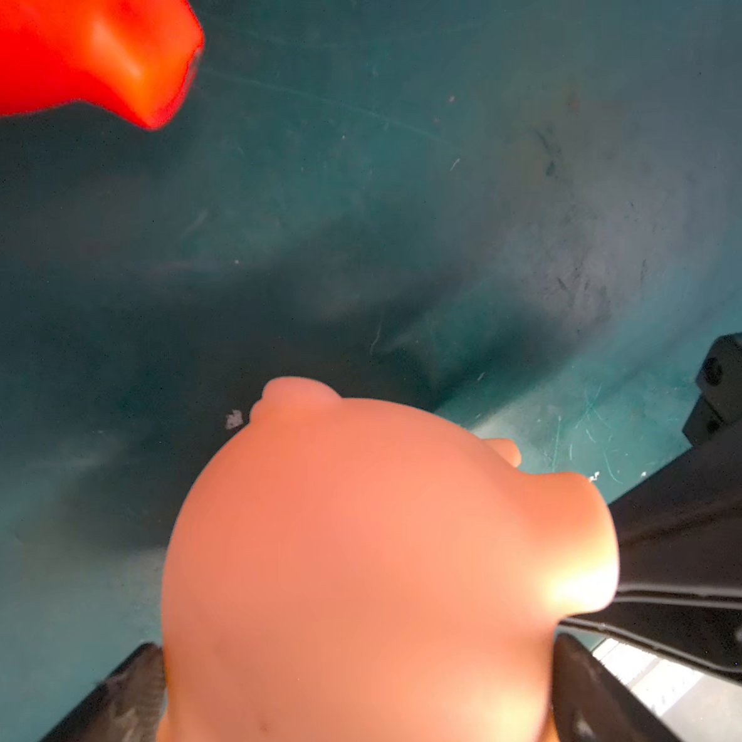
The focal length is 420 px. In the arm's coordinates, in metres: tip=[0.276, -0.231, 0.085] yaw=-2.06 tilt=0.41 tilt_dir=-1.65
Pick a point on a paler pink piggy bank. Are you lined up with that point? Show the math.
Paler pink piggy bank: pixel (417, 667)
Spot straight below the gripper: (356, 626)
Offset right in the image ≈ 0.005 m
Offset up in the image ≈ 0.007 m, ignoring height (the point only appears below the landing spot because of the viewpoint)
Image right, in the arm's axes = (cos(yaw), sin(yaw)) = (cos(-2.06), sin(-2.06)) = (-0.470, -0.883)
Image up, in the arm's axes = (-sin(yaw), cos(yaw)) = (0.883, -0.470)
Move = offset right × image right + offset up × image up = 0.005 × (-0.470, -0.883) + 0.007 × (0.883, -0.470) = (0.004, -0.008) m
Goal = tip + move = (0.276, -0.231) + (0.004, -0.008) = (0.280, -0.239) m
Distance to move = √(0.004² + (-0.008)²) = 0.009 m
Lined up (within 0.02 m)? 0.009 < 0.02, so yes
